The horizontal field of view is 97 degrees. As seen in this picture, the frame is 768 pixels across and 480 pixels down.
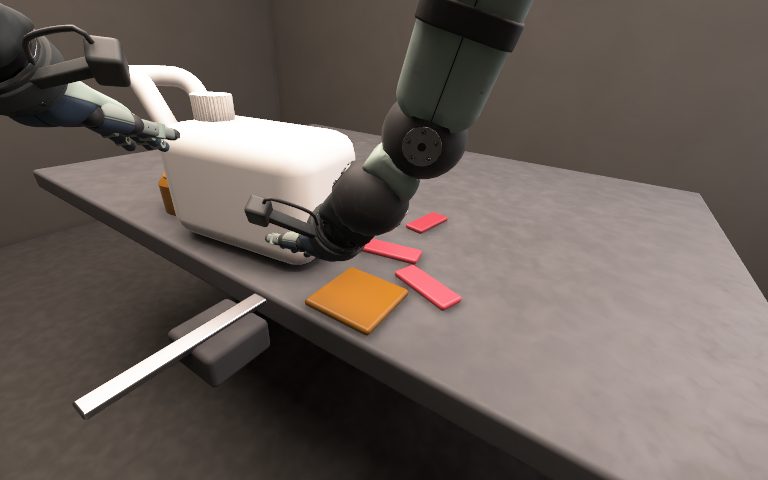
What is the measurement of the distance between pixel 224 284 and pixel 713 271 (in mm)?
1018

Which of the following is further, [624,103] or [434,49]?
[624,103]

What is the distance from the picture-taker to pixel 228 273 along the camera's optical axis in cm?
63.5

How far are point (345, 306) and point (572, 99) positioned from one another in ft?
7.049

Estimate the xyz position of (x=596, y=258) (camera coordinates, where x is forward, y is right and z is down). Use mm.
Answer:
(753, 472, 41)

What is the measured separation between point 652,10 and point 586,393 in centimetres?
218.2

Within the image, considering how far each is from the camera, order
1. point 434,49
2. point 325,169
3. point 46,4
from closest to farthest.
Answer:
point 434,49 < point 325,169 < point 46,4

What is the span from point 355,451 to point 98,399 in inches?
35.58

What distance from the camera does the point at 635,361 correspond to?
489 mm

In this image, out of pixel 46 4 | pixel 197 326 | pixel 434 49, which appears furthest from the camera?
pixel 46 4

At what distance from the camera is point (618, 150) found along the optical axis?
2020 millimetres

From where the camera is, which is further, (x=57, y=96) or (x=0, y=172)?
(x=0, y=172)

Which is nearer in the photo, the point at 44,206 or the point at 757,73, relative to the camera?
the point at 757,73

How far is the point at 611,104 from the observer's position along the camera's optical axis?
1956 mm

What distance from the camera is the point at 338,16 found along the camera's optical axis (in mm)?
2659

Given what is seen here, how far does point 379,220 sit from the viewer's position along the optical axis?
0.283 m

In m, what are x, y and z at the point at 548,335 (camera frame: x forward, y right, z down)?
(0.528, 0.256, 0.149)

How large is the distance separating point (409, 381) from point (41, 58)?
473 mm

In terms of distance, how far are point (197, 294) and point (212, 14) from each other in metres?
2.210

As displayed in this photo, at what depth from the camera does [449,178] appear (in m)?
1.219

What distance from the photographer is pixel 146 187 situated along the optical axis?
99.2 cm

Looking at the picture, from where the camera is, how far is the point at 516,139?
90.51 inches

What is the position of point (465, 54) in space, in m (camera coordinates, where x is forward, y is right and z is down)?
(0.207, 0.050, -0.113)
